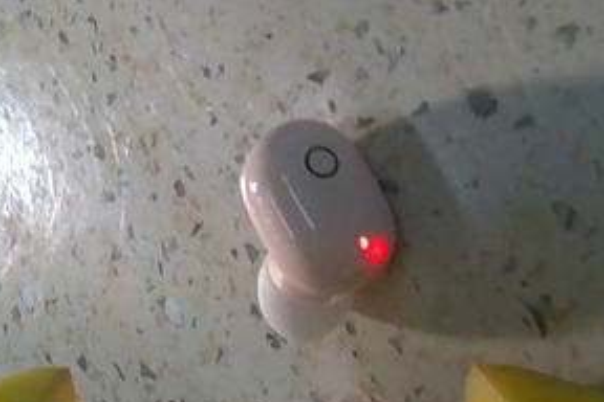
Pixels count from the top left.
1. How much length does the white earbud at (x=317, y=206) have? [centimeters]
That's around 2.5 cm.
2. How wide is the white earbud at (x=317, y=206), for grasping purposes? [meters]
That'd be about 0.015 m.
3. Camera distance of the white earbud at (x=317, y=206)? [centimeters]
Maybe 9.3 cm.
